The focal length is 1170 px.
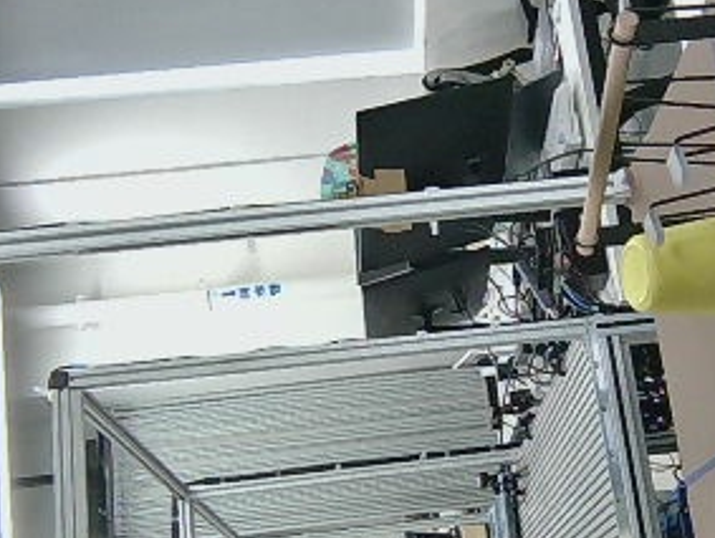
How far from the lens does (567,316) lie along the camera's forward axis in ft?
7.346

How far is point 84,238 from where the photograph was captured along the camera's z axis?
1477 millimetres

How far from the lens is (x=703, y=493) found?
128.3 cm

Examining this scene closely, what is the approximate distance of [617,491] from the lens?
1.999 meters

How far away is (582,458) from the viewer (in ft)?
7.363

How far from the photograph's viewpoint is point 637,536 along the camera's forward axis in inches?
77.13

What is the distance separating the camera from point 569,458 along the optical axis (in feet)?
7.849

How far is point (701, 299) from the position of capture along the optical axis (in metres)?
0.824
